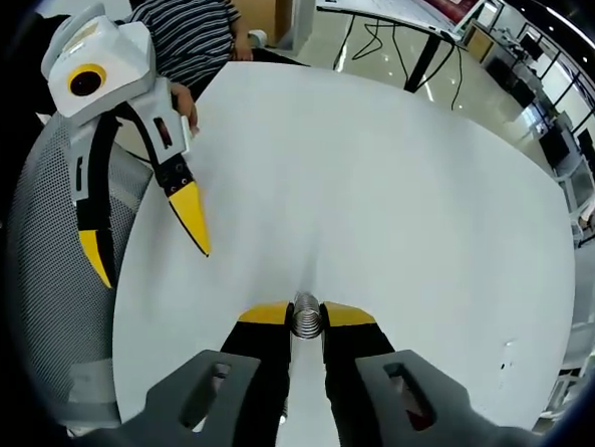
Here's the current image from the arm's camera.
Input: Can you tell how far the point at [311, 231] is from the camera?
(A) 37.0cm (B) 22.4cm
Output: B
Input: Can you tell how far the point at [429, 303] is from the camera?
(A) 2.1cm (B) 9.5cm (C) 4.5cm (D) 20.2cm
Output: D
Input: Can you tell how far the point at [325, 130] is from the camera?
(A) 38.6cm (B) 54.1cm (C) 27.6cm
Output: C
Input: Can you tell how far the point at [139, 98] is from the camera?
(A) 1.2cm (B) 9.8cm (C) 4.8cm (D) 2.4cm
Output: B
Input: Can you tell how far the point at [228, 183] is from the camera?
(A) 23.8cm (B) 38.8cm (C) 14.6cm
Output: A
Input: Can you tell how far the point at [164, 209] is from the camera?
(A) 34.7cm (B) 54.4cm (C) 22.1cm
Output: C
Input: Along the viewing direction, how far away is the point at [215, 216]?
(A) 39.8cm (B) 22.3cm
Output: B
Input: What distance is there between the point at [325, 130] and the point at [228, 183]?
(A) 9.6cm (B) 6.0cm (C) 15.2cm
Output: C
